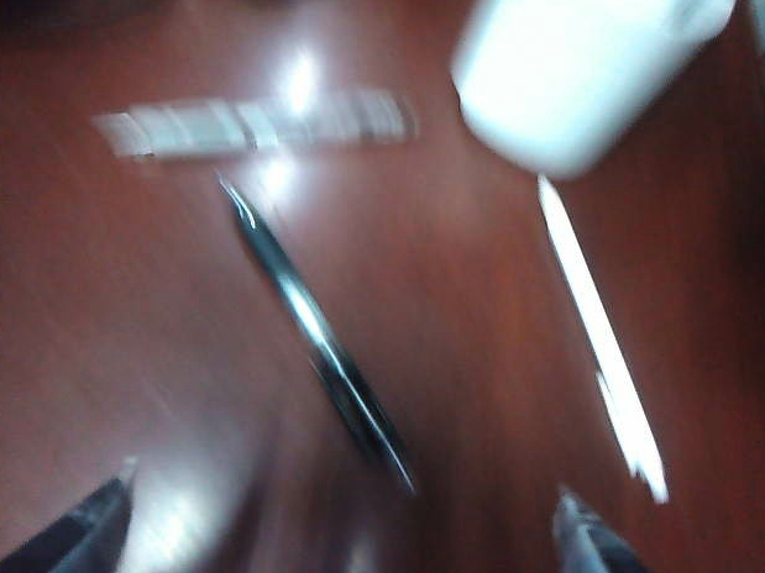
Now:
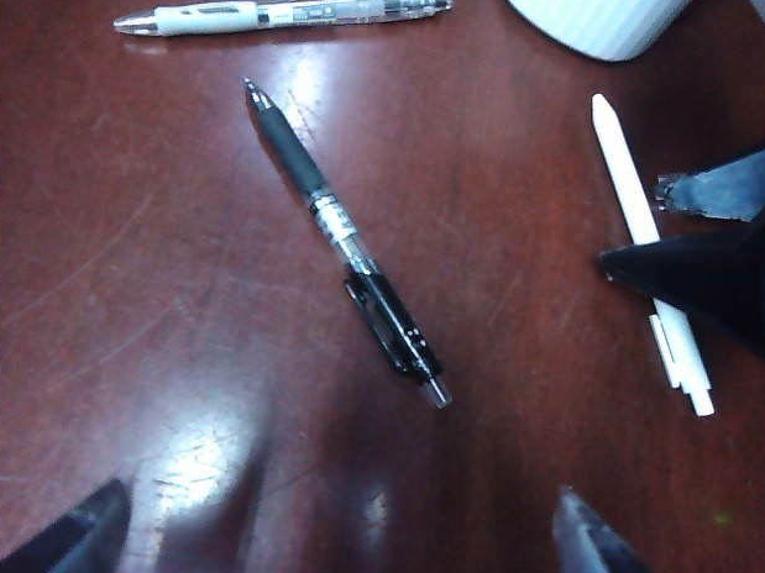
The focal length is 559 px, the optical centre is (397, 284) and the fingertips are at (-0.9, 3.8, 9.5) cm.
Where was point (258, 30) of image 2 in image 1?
[246, 154]
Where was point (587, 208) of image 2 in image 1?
[539, 285]
